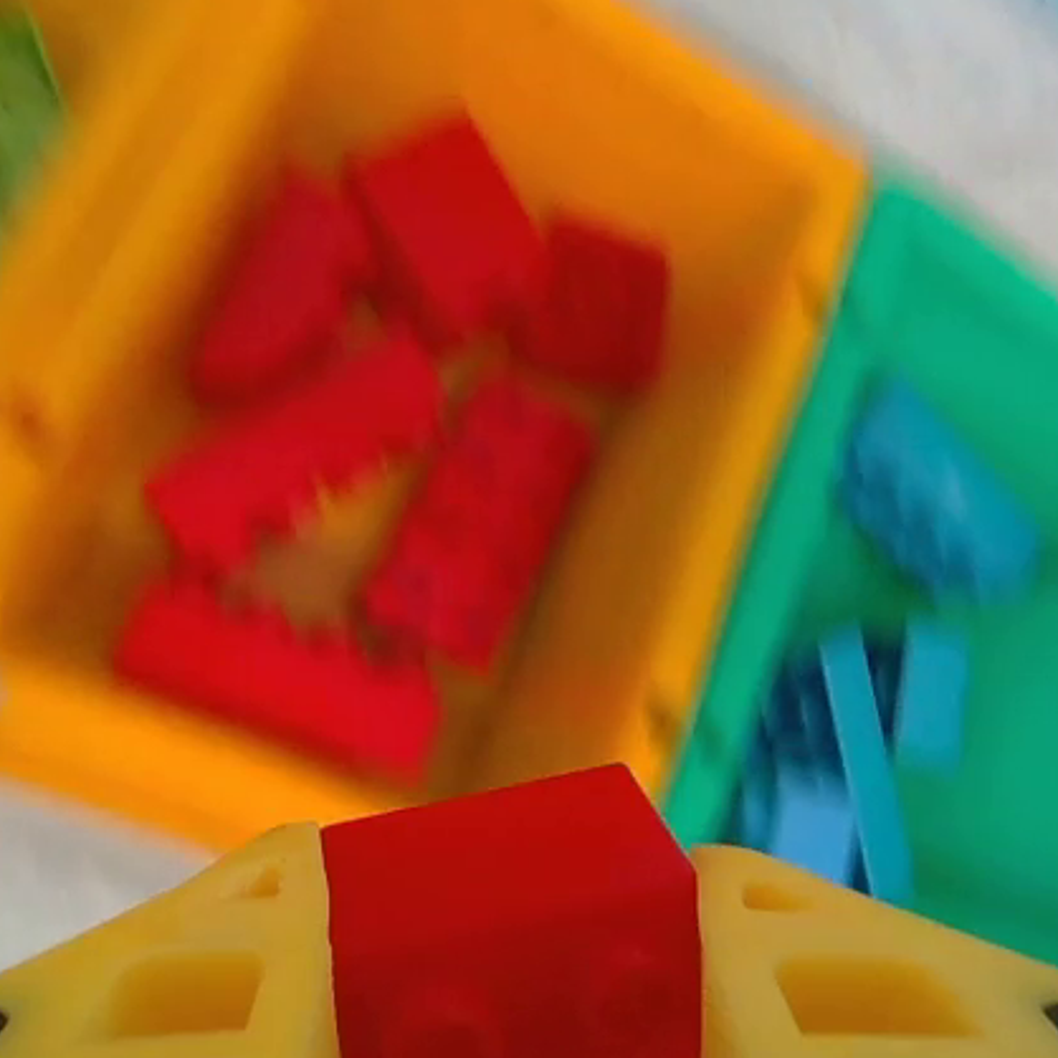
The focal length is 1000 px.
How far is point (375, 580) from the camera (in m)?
0.216
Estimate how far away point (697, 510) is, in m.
0.183
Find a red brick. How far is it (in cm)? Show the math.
Position in the image: (504, 904)
Edges: (335, 975), (698, 945)
Size in pixels = sqrt((698 - 335)^2 + (975 - 945)^2) = 364 px
Actual size ≈ 2.5 cm
Distance = focal length * actual size / size in pixels = 1000 * 2.5 / 364 = 6.9 cm
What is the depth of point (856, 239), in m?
0.199
